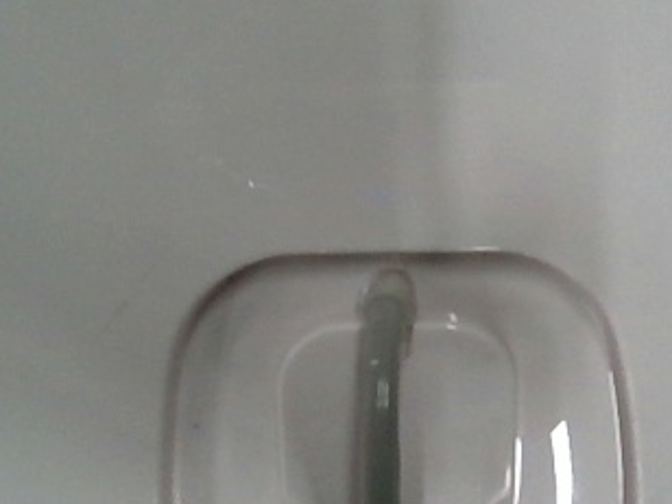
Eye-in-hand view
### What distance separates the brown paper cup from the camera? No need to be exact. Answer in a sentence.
I don't see the brown paper cup anywhere in the frame.

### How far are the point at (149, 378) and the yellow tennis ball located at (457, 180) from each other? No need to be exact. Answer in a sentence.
I can't spot any yellow tennis ball.

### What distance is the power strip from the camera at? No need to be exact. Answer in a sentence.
I can't answer that: there isn't a power strip in the photo.

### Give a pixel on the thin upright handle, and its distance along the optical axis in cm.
(385, 409), 16 centimetres

